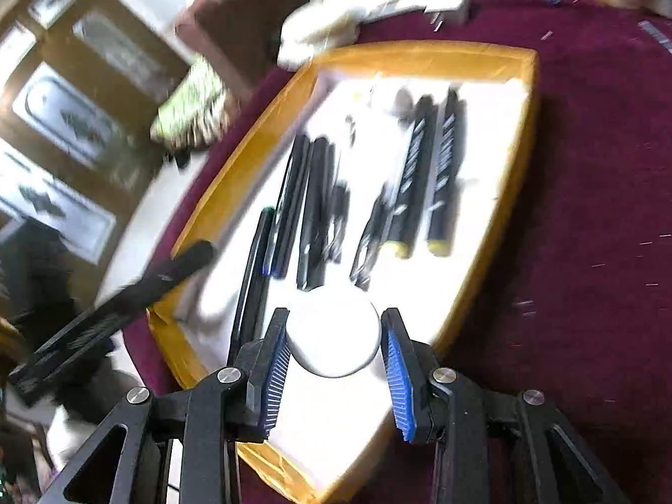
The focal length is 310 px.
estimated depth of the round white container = 10.0 centimeters.
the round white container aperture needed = 3.1 centimeters.
